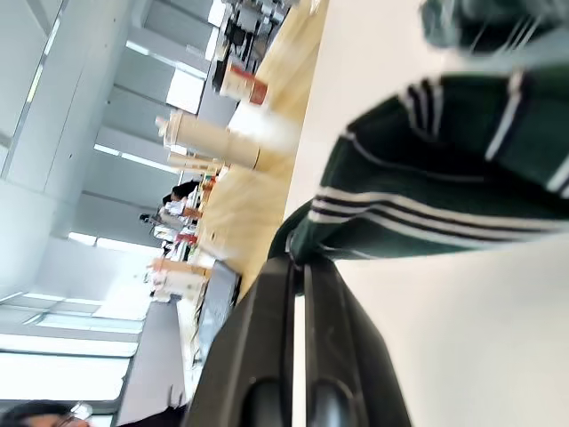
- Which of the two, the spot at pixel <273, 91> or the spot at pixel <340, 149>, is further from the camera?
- the spot at pixel <273, 91>
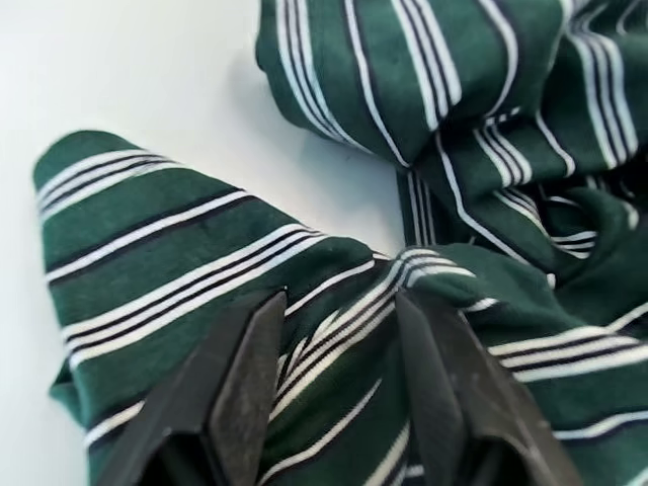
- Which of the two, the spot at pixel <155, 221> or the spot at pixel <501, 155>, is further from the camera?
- the spot at pixel <501, 155>
